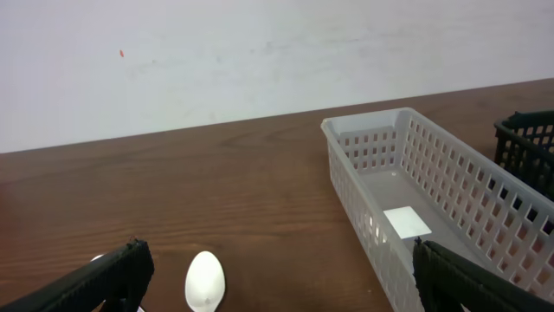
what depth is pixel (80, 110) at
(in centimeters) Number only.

56.1

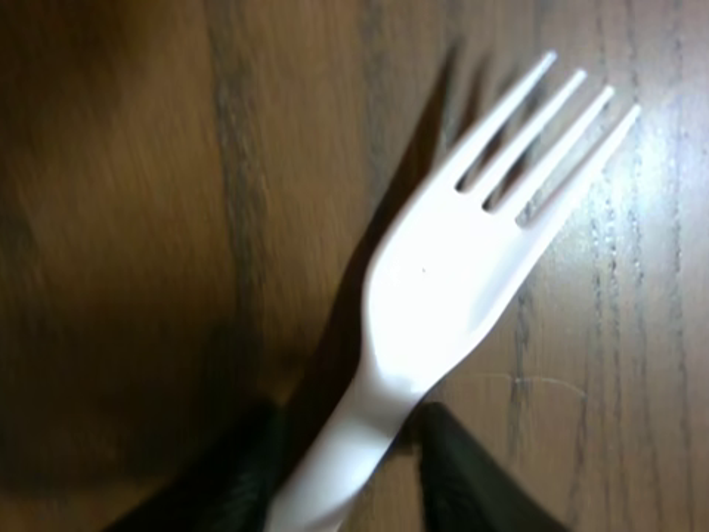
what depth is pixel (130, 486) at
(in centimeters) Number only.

9.9

